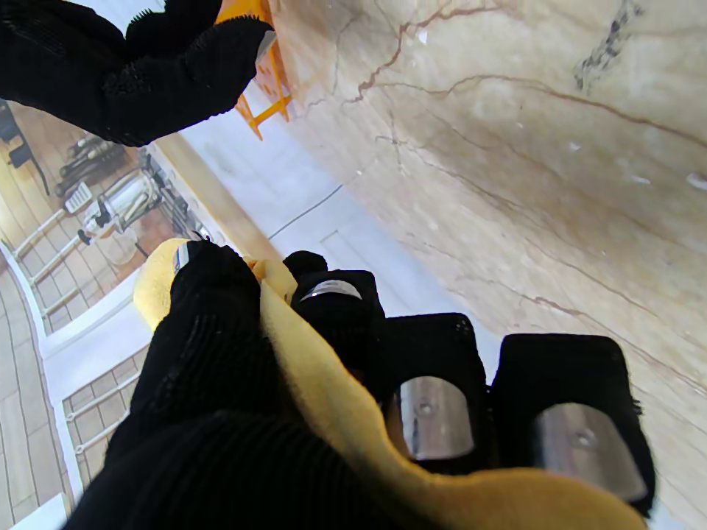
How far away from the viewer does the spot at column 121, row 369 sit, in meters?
0.500m
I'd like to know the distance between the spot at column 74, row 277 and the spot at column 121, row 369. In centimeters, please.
18.1cm
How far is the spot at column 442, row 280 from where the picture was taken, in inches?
16.9in
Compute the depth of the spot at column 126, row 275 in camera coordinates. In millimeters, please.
567mm
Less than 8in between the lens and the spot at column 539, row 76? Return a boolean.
true
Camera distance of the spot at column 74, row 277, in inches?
23.1in
